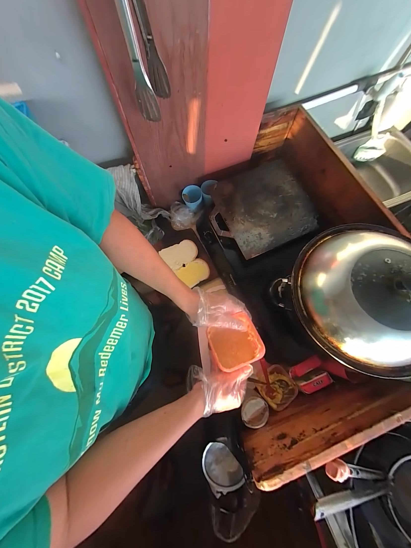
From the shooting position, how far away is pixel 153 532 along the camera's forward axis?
2.930 feet

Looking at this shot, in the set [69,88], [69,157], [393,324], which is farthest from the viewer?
[69,88]

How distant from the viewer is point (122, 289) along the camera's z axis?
29.5 cm

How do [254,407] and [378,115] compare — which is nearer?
[254,407]

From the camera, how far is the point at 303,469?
0.331 meters

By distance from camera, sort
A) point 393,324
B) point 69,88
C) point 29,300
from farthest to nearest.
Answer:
1. point 69,88
2. point 393,324
3. point 29,300

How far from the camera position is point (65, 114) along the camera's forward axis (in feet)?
1.674

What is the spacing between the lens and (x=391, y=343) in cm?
38.2

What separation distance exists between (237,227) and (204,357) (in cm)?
43.2

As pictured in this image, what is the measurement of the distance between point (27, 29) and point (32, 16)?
28mm

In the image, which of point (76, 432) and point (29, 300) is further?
point (76, 432)

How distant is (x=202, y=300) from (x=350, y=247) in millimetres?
355

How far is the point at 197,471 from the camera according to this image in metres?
1.114

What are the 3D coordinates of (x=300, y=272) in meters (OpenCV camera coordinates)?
(0.220, -0.004, 0.437)

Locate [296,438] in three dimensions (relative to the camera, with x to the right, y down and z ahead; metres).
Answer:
(0.191, 0.346, 0.396)

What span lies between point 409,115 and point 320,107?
0.718m

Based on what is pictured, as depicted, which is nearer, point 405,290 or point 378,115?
point 405,290

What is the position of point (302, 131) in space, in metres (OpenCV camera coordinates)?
(0.320, -0.469, 0.620)

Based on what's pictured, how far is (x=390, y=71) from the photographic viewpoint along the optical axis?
703 millimetres

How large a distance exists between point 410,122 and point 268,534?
208.3 cm

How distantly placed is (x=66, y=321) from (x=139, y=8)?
497 millimetres

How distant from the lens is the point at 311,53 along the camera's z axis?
56.8 cm

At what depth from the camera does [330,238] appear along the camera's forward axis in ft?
1.471
